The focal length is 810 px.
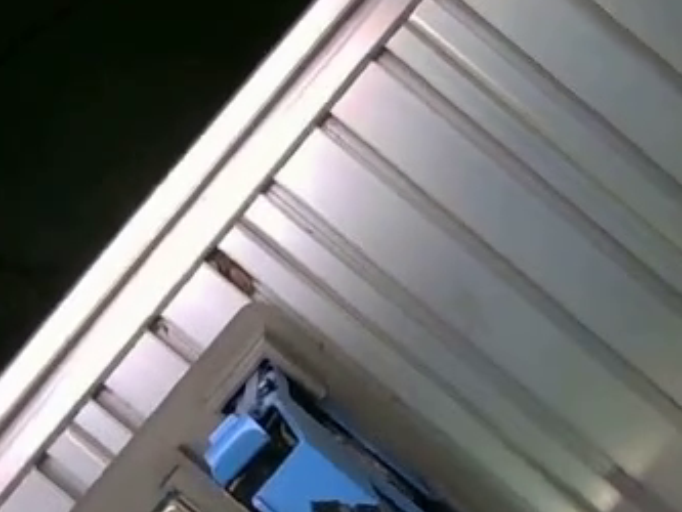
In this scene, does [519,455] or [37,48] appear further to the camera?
[37,48]

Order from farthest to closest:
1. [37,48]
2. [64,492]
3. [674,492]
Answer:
[37,48] > [674,492] > [64,492]

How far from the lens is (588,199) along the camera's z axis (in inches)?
14.83

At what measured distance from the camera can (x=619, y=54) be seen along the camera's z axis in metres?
0.378

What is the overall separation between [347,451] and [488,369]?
149mm

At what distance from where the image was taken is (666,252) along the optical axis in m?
0.380

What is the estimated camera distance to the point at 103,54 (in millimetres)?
1169

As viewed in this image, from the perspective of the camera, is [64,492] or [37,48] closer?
[64,492]

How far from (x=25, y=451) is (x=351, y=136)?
0.203 meters

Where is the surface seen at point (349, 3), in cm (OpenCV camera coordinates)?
(0.4, -11.5, 36.6)

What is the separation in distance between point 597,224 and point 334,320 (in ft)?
0.421

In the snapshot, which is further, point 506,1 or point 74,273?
point 74,273

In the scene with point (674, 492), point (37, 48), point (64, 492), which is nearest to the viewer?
point (64, 492)

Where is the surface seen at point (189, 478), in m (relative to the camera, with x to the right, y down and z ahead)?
(-0.065, 0.094, 0.345)

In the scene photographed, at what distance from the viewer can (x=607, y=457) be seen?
0.378 metres

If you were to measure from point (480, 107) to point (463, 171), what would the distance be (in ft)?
0.099

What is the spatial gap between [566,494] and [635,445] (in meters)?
0.039

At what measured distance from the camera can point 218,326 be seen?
0.362 meters

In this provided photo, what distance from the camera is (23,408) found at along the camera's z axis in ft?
1.172

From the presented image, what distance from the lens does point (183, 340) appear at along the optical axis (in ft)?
1.187

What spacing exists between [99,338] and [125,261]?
0.037 meters

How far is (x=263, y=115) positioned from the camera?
1.196 feet

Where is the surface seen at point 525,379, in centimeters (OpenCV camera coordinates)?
(8.3, 5.6, 37.5)
